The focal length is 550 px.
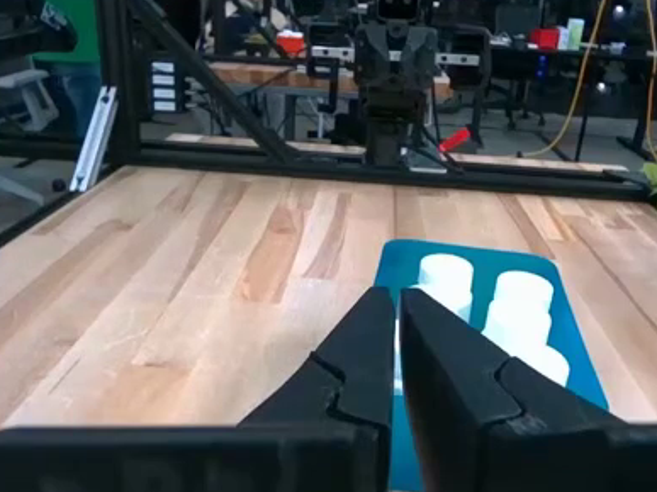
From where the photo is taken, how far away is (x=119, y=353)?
0.392m

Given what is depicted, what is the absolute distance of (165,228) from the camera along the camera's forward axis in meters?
0.591

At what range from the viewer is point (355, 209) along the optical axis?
664 millimetres

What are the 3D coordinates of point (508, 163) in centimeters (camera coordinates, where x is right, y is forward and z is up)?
(27.0, 81.2, 12.4)

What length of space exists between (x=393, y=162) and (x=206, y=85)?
27.0 centimetres

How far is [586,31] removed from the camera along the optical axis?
12.615 feet

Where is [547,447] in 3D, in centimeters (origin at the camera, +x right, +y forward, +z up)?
(1.8, 4.4, -1.6)

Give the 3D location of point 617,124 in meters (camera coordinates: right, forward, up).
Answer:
(2.352, 4.337, 0.989)

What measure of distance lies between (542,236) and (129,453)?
2.061 feet

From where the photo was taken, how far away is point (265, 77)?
64.44 inches

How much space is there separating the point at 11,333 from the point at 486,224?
47.8cm

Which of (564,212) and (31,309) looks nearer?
(31,309)

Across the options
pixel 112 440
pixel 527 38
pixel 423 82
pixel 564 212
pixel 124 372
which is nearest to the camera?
pixel 112 440

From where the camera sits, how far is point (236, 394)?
35.8 cm

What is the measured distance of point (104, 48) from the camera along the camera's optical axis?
0.711 metres

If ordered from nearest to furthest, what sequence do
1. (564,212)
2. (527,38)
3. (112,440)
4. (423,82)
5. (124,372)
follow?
(112,440), (124,372), (423,82), (564,212), (527,38)

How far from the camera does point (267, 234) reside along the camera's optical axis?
23.00 inches

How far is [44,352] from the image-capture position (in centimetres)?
38.9

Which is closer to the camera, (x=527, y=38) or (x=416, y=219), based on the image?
(x=416, y=219)

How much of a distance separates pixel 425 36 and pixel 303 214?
0.783 ft

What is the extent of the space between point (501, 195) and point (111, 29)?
54.9cm

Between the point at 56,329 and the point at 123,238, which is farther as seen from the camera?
the point at 123,238

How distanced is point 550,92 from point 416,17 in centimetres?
402.0
